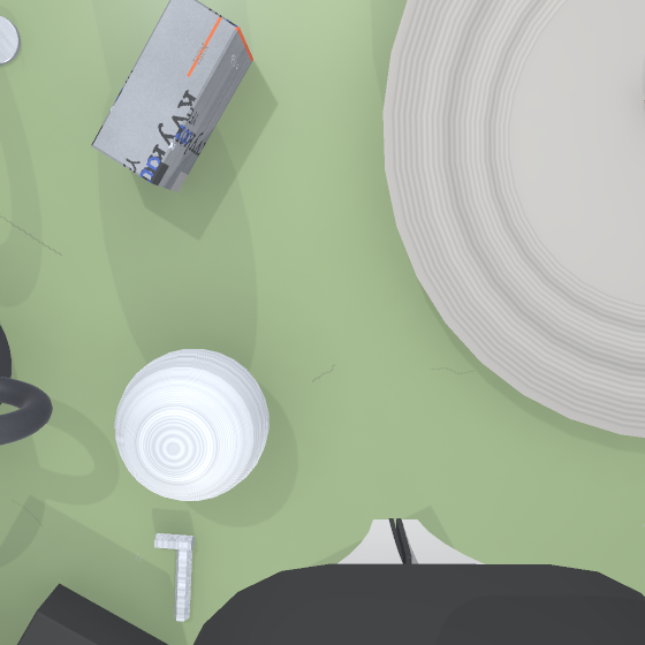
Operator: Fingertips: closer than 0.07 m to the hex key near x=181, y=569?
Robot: No.
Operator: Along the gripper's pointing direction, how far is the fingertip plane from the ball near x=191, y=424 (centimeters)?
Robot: 4.2 cm.
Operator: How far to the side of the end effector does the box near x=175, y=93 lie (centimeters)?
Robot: Left 7.0 cm.
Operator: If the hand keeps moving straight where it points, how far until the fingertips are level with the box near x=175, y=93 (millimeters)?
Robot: 61 mm.
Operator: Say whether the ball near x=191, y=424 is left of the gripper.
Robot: Yes.
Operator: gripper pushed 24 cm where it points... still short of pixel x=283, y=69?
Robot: No.
